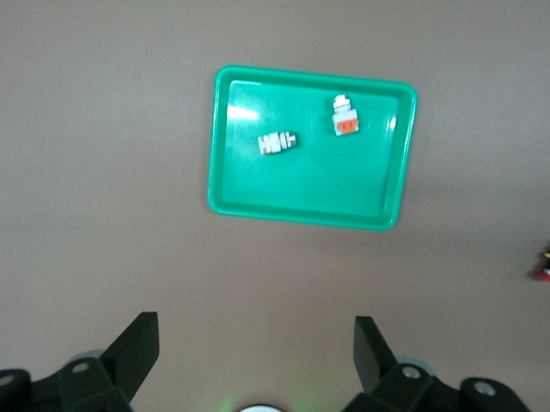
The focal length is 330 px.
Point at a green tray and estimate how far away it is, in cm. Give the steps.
Location: (335, 180)
Endpoints: (211, 138), (406, 158)
Size in the image = sqrt((406 - 211)^2 + (158 - 138)^2) = 196 px
Physical size ≈ 33.5 cm
Distance from the camera = focal length * physical size / size in the image = 330 * 33.5 / 196 = 56.4 cm
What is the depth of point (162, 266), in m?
0.640
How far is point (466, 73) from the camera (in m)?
0.562
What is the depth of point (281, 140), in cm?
55.7
